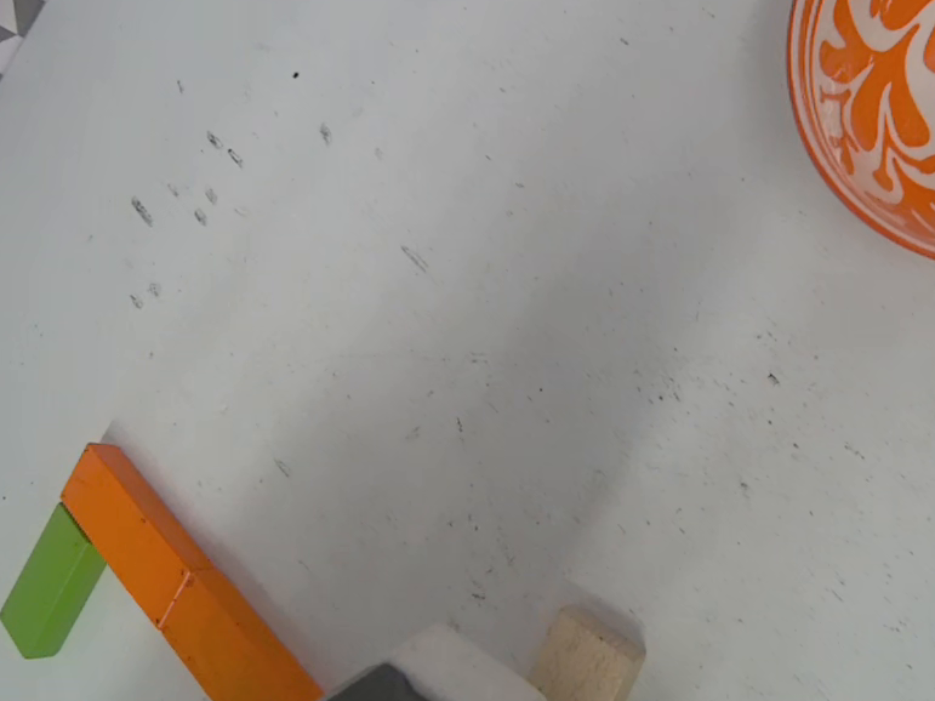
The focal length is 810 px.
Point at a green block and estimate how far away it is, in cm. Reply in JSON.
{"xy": [63, 565], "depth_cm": 35.6}
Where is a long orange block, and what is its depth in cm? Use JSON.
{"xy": [250, 671], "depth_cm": 30.3}
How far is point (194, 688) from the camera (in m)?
0.33
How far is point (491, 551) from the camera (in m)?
0.28
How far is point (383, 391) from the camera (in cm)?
30.9
